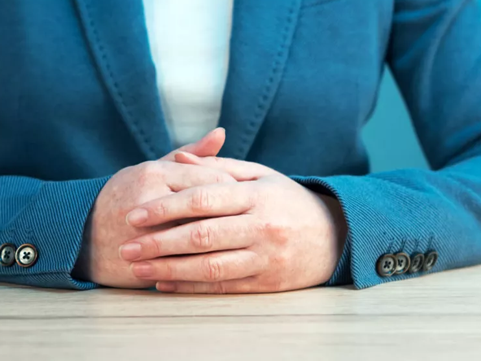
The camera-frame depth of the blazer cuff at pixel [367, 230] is 93.9 cm.
